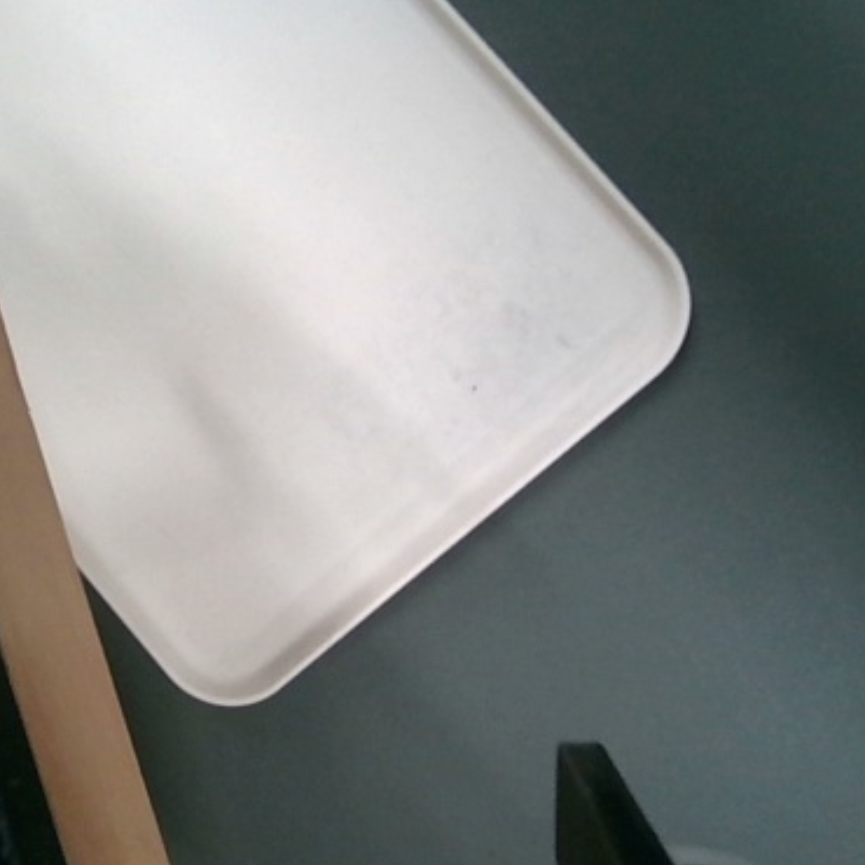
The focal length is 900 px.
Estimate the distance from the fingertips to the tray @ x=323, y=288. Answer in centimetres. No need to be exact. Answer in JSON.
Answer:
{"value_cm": 25}
